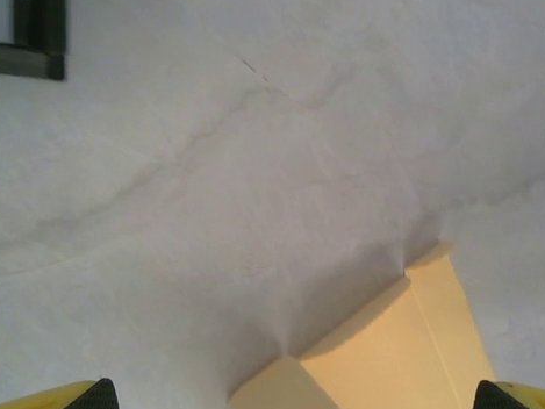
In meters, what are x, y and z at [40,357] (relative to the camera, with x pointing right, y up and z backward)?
(-0.107, -0.070, -0.208)

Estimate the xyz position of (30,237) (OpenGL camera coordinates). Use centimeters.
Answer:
(-10.9, -1.5, -20.9)

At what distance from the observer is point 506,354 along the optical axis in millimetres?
348

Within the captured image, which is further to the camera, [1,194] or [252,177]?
[252,177]

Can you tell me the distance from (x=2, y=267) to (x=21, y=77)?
85 millimetres

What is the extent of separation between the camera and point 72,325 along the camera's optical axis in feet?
0.705

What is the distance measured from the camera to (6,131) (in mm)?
206

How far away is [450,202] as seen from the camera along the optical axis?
0.324 meters

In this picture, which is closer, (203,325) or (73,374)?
(73,374)

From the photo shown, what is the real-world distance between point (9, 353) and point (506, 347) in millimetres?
340

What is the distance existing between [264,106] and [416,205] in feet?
0.416

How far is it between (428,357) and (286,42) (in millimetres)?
230

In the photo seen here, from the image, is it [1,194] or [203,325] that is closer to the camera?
[1,194]

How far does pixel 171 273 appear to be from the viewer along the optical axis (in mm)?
236

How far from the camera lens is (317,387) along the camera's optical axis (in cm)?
21.6

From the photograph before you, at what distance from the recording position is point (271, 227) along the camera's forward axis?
0.261 metres

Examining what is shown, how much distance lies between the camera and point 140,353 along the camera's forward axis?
0.747 feet

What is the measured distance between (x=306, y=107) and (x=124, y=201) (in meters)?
0.117

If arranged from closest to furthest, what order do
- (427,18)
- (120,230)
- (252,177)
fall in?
(120,230) → (252,177) → (427,18)

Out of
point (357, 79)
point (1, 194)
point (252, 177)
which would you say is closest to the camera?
point (1, 194)

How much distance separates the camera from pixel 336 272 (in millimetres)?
280

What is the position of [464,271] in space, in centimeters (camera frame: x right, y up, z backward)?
(14.2, -4.9, -32.9)

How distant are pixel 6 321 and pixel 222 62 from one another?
0.540ft
